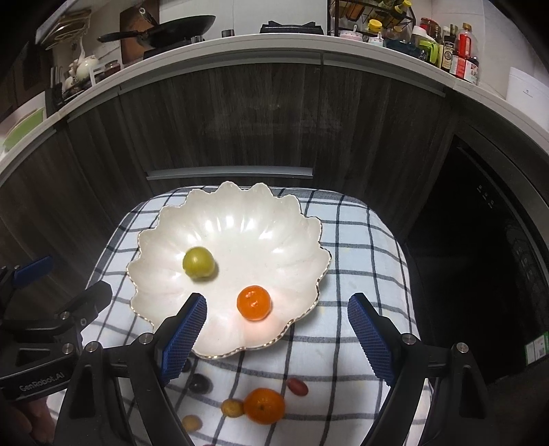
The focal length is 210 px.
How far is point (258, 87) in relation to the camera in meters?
0.42

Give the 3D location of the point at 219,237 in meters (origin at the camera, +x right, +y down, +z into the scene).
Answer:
(-0.101, 0.001, 0.363)

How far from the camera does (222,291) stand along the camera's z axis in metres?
0.30

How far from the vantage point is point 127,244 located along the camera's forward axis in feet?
1.17

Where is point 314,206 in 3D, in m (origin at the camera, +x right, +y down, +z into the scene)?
(0.073, -0.059, 0.413)

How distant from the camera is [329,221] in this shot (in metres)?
0.39

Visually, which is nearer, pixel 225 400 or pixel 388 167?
pixel 225 400

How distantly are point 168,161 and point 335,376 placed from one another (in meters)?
0.71

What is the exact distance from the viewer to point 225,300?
11.31 inches

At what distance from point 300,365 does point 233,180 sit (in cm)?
55.1

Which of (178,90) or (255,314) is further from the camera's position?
(178,90)

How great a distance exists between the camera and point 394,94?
15.19 inches

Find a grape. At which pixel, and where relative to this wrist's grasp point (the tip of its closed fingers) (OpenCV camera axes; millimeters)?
(198, 261), offset (-109, -1, 148)

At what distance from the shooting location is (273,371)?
0.23m

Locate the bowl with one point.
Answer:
(164, 239)

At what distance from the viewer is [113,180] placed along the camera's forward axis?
2.151 ft

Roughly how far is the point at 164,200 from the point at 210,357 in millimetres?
386

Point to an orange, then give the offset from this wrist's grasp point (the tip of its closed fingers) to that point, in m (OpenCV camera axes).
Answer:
(254,303), offset (-0.029, 0.045, 0.121)

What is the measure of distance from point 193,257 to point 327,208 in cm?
26.6

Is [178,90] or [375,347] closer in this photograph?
[375,347]
